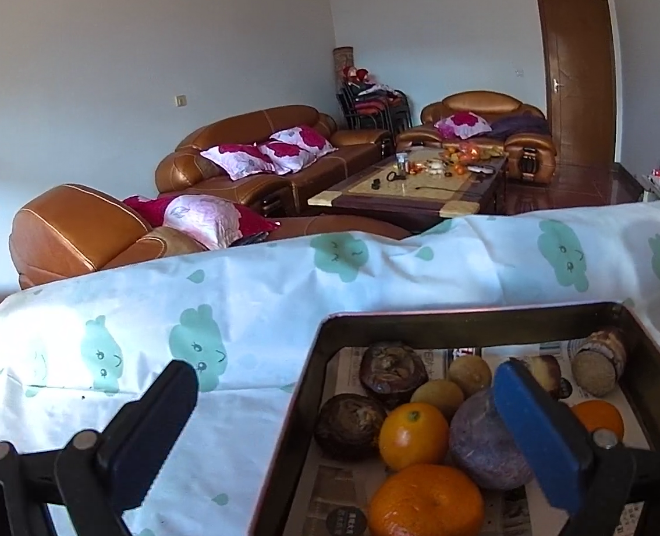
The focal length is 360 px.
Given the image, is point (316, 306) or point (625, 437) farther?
point (316, 306)

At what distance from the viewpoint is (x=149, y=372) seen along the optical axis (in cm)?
24.0

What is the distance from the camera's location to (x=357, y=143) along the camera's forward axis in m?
3.294

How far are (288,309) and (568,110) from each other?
4363 millimetres

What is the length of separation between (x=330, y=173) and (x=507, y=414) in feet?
8.484

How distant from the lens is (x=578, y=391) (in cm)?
17.2

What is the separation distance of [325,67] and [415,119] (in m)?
1.303

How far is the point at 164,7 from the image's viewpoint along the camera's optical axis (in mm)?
2030

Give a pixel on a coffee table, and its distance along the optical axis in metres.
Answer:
(413, 190), 1.591 metres

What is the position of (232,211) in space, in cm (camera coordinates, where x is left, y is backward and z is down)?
(38.3, -135.1, -22.0)

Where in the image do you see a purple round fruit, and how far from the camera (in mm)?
(483, 442), 123 mm

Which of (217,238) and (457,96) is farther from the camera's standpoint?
(457,96)

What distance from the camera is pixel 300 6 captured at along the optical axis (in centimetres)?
334.0

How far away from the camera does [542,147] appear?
2626 millimetres

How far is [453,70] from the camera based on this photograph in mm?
3527

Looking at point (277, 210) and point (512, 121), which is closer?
point (277, 210)

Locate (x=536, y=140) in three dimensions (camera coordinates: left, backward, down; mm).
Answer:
(-1838, -2653, -1139)

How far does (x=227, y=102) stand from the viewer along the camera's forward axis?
281.8cm

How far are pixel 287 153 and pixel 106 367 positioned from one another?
8.281ft

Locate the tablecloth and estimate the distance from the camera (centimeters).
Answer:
(215, 306), 24.6 centimeters

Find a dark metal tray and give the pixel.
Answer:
(478,316)
